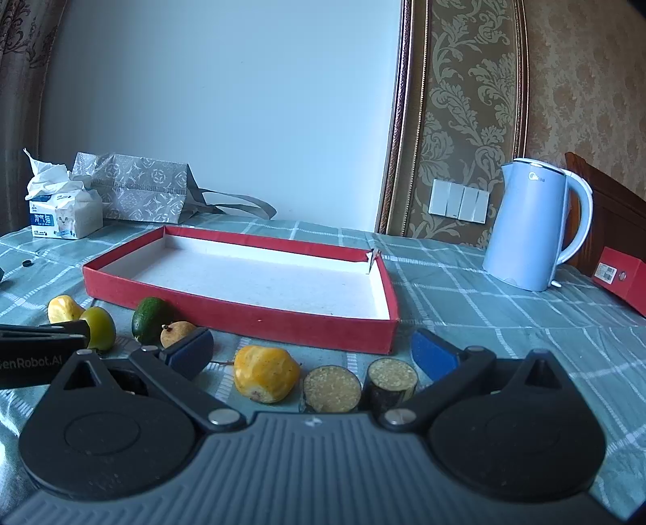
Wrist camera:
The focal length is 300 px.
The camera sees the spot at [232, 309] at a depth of 23.7 centimetres.
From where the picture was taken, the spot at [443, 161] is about 68.9 centimetres away.
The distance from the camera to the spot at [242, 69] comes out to 70.6 centimetres.
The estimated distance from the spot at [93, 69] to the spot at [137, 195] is 69.1 centimetres.
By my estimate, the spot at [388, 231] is 73.9 centimetres from the camera.
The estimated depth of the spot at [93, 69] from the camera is 67.5 centimetres.
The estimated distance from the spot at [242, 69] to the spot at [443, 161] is 59.7 centimetres.
